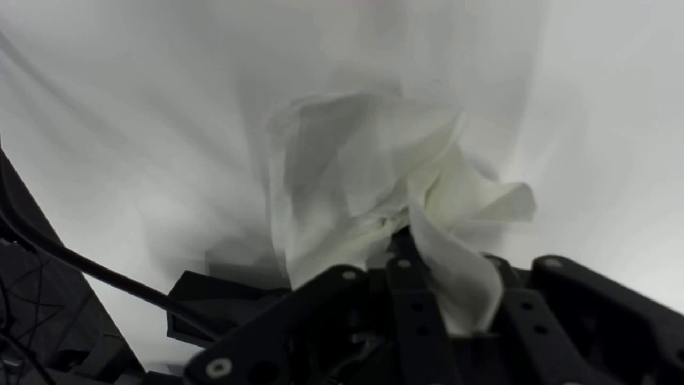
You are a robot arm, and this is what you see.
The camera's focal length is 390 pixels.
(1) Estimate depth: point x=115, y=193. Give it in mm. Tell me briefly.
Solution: The depth of point x=115, y=193 is 208 mm.
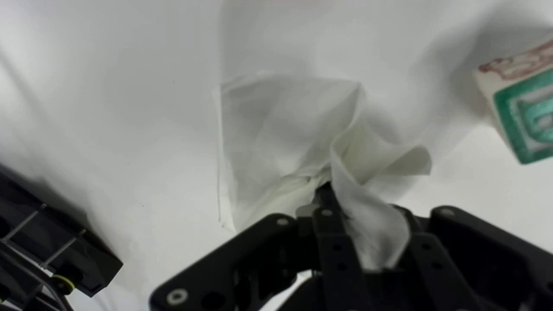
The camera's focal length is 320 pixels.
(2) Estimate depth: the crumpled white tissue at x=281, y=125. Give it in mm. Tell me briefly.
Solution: The depth of the crumpled white tissue at x=281, y=125 is 167 mm.
